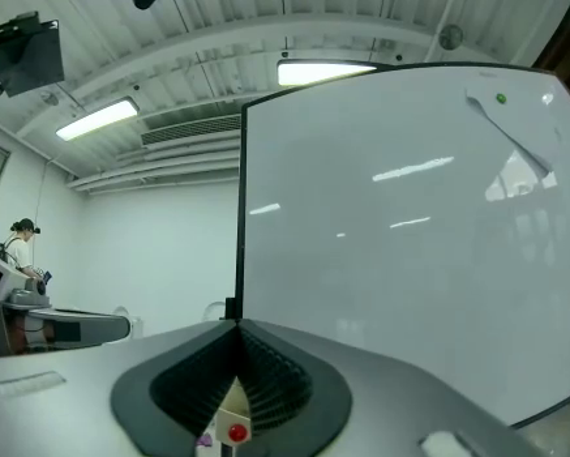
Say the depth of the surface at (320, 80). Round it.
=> That's 50 centimetres.
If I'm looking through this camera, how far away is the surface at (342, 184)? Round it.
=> Around 41 centimetres.
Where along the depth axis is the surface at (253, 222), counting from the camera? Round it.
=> That's 45 centimetres.
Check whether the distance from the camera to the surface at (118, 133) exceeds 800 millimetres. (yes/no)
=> Yes
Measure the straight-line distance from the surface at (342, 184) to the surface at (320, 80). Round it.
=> My estimate is 34 centimetres.
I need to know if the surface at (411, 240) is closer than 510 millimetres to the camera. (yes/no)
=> Yes
